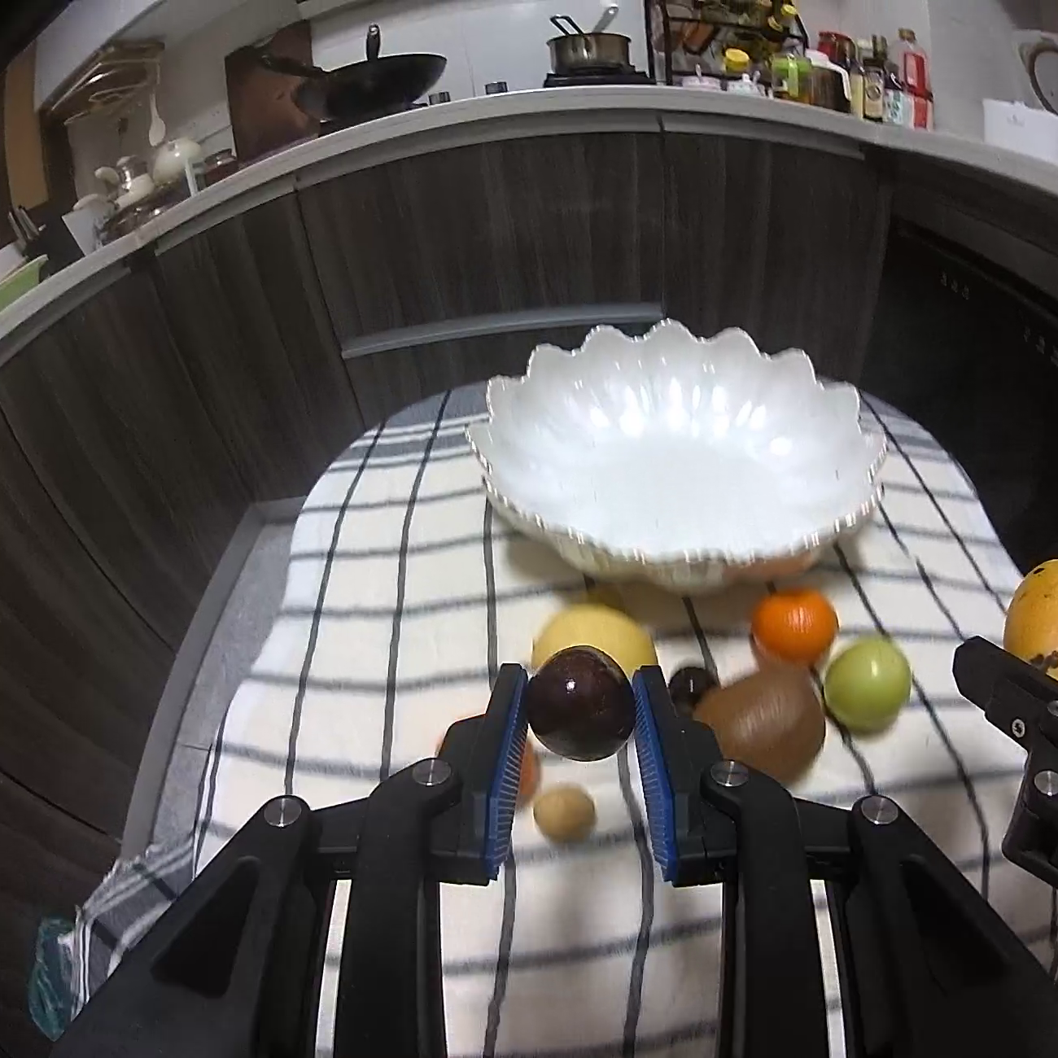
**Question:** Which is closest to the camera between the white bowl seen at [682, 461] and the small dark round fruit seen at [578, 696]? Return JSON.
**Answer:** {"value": "small dark round fruit"}

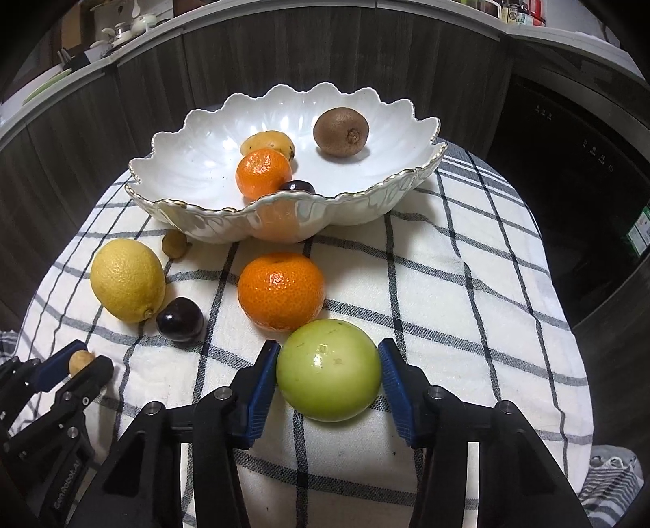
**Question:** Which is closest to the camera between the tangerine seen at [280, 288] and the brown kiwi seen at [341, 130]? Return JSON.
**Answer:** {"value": "tangerine"}

